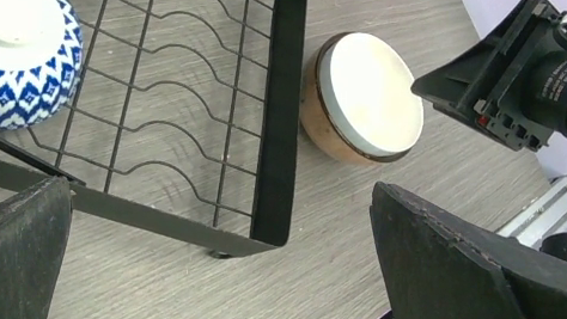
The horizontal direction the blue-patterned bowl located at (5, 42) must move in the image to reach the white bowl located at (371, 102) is right.
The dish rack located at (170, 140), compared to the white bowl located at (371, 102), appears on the left side in the image.
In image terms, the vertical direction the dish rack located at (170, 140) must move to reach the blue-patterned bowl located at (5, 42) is up.
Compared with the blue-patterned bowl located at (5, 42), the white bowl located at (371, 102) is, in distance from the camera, farther.
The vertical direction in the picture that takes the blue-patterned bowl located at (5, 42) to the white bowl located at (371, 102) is down.
